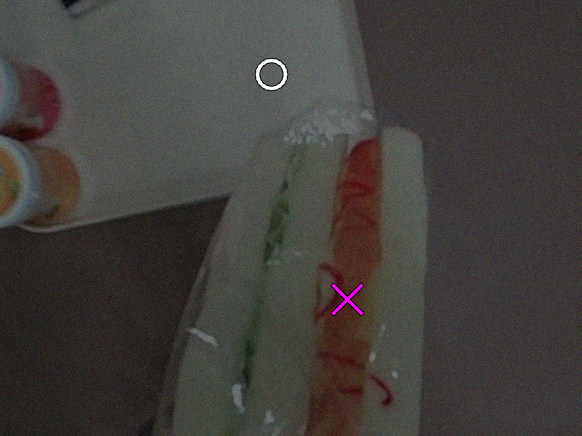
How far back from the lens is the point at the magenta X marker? about 12.3 centimeters
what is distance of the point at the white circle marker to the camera about 46.9 centimeters
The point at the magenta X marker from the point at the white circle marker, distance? about 36.4 centimeters
